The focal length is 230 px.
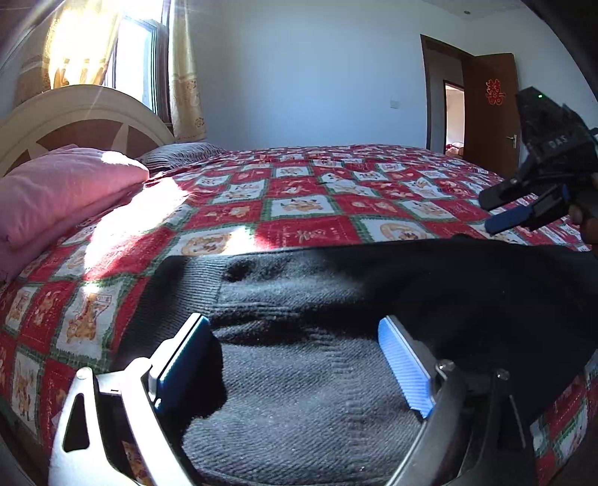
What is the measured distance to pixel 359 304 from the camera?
0.120 m

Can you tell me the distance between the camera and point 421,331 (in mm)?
105

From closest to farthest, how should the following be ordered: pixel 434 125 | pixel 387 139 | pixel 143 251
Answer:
pixel 143 251
pixel 387 139
pixel 434 125

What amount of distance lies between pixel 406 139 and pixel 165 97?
244.7cm

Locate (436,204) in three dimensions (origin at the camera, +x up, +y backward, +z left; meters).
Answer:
(0.085, -0.325, -0.244)

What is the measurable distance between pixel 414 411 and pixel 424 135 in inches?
112.81

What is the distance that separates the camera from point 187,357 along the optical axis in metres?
0.079

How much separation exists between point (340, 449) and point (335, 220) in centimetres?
21.5

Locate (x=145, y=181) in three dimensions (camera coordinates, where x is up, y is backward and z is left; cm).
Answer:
(24.5, -61.9, 48.7)

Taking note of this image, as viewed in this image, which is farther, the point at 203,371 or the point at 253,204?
the point at 253,204

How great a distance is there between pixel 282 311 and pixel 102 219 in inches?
17.93

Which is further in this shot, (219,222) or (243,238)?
(219,222)

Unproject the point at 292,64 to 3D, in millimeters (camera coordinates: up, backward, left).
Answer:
(1913, -1712, -7)

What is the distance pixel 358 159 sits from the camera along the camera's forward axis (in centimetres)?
71.1

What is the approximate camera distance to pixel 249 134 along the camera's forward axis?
6.848 feet

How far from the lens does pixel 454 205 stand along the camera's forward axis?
0.320m

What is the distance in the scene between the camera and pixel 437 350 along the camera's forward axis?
9.4 centimetres

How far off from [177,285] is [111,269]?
12.8 centimetres

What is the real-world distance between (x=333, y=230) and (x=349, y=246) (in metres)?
0.067

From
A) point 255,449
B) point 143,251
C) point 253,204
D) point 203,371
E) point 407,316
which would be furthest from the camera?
point 253,204

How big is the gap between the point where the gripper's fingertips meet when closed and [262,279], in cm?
2.9

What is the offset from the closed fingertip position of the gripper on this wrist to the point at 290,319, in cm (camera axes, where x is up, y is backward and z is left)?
(0.2, 1.5, 0.1)

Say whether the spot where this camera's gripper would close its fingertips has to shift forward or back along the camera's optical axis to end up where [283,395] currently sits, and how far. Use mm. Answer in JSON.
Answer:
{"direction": "back", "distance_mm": 44}

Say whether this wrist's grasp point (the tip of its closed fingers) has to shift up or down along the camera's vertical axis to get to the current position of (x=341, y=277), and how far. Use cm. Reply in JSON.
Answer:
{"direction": "up", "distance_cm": 2.2}

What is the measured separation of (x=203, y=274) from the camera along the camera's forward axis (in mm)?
139

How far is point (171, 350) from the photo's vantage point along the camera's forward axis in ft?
0.245

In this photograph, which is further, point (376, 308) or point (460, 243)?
point (460, 243)
